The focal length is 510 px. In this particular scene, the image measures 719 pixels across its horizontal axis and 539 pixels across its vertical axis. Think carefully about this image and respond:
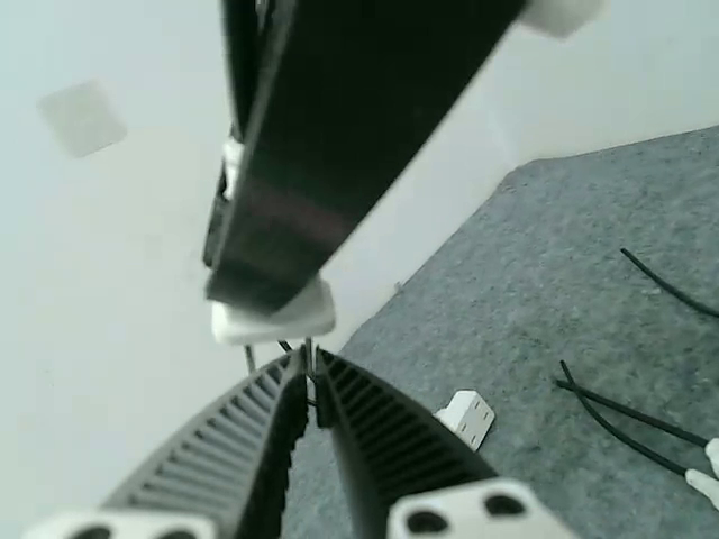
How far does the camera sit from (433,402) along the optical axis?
0.449 metres

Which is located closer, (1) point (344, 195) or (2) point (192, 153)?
(1) point (344, 195)

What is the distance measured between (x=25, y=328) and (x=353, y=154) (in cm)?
48.0

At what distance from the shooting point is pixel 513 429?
376 millimetres

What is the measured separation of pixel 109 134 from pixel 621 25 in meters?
0.578

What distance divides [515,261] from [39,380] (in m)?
0.491

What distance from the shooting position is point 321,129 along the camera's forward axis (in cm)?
6.2

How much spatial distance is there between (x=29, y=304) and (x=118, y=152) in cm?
16.0

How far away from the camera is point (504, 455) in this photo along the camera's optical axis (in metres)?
0.361

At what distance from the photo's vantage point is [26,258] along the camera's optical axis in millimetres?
444

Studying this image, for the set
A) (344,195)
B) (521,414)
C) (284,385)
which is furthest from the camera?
(521,414)

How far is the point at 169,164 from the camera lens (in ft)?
1.682

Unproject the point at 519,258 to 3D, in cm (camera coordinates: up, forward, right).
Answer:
(1.3, 57.7, 18.5)

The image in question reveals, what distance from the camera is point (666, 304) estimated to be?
1.316 feet

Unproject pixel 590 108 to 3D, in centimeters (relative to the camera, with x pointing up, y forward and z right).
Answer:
(21.7, 68.2, 31.3)

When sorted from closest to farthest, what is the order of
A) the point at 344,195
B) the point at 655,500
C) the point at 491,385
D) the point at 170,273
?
the point at 344,195, the point at 655,500, the point at 491,385, the point at 170,273

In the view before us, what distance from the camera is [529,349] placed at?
0.441 metres

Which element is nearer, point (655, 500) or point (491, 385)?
point (655, 500)

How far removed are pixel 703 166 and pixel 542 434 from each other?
369mm

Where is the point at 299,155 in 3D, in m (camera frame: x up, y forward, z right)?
(0.015, 0.066, -0.007)

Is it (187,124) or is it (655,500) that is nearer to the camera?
(655,500)

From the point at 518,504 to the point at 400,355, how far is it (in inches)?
18.60

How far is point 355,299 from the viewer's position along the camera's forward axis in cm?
63.6
